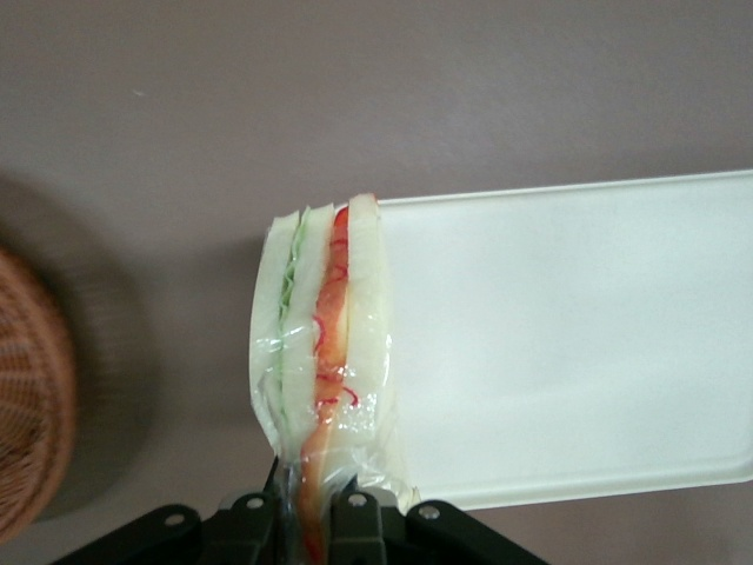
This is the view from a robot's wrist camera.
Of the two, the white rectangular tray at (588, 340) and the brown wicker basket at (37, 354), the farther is the white rectangular tray.
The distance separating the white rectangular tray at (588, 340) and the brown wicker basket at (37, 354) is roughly forty centimetres.
